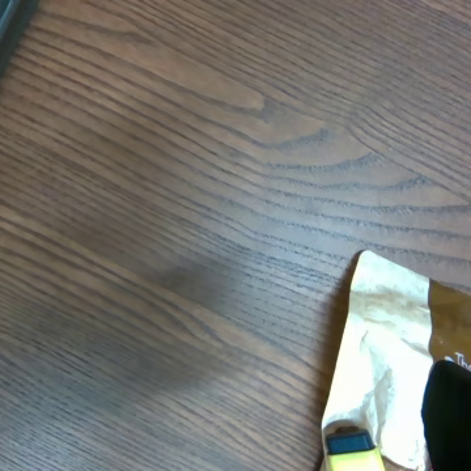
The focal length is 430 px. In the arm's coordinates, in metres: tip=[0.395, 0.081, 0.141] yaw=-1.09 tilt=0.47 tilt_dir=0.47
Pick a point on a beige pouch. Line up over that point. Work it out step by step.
Beige pouch: pixel (418, 325)
Spot straight below the gripper: (176, 300)
Offset right in the image ≈ 0.129 m
Offset up in the image ≈ -0.010 m
Image right, in the arm's axes = (cos(yaw), sin(yaw)) = (cos(-1.09), sin(-1.09)) = (0.462, -0.887)
Image up, in the arm's axes = (-sin(yaw), cos(yaw)) = (0.887, 0.462)
Move = offset right × image right + offset up × image up = 0.129 × (0.462, -0.887) + (-0.010) × (0.887, 0.462) = (0.051, -0.119) m
New position = tip + move = (0.395, 0.081) + (0.051, -0.119) = (0.446, -0.038) m
Distance to move = √(0.051² + (-0.119)²) = 0.129 m
Lined up to begin with (within 0.02 m)? 0.129 ≥ 0.02, so no
